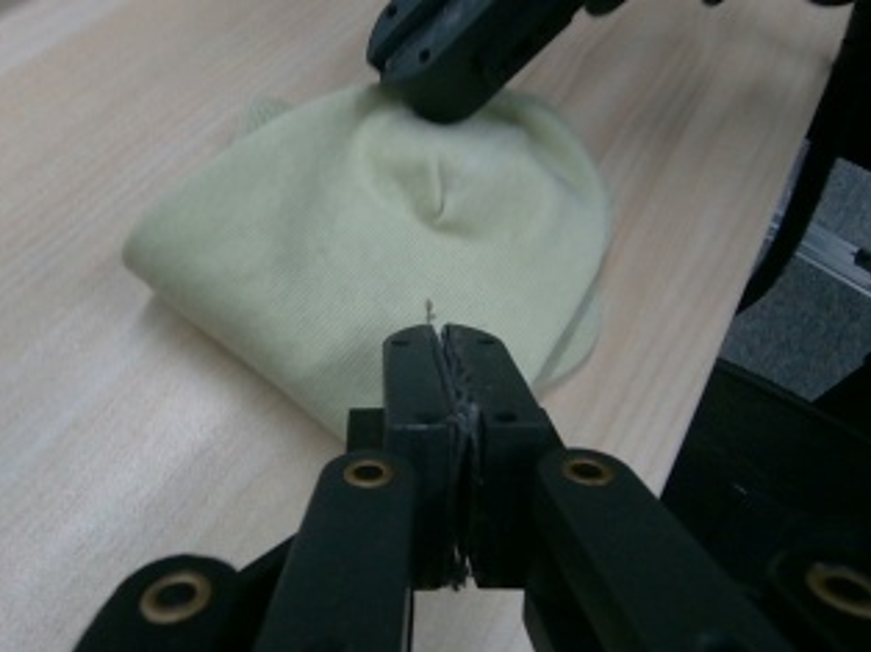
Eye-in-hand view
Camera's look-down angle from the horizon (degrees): 59
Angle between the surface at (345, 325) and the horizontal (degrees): 12
